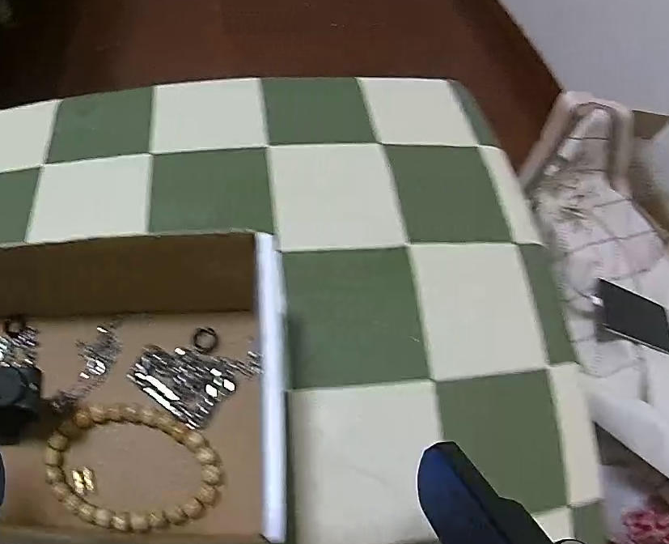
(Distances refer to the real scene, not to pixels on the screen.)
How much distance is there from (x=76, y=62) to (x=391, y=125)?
3.110 feet

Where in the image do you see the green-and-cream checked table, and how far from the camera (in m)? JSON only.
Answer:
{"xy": [343, 320], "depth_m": 0.261}

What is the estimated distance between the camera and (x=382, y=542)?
8.26 inches

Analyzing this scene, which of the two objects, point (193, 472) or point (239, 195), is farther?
point (239, 195)

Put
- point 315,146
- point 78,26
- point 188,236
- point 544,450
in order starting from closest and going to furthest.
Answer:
point 188,236, point 544,450, point 315,146, point 78,26

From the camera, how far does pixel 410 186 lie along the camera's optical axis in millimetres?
311

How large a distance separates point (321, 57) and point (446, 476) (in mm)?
1070

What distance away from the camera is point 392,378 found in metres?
0.25

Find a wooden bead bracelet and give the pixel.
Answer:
[133, 465]

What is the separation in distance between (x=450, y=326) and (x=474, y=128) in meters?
0.16

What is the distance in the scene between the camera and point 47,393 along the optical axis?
0.706ft

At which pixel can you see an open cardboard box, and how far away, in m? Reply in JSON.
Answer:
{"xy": [83, 258], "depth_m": 0.193}

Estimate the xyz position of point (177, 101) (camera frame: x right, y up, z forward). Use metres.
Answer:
(-0.105, 0.121, 0.323)

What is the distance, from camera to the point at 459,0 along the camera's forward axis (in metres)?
1.28

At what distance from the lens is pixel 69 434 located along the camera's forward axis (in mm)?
205

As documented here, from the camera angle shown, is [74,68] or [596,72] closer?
[596,72]

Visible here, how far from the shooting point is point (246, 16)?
1.09 m

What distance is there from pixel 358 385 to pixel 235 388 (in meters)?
0.06

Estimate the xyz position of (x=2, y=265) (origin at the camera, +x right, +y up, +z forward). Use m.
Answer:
(-0.146, 0.005, 0.187)

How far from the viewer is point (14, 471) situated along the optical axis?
193 millimetres
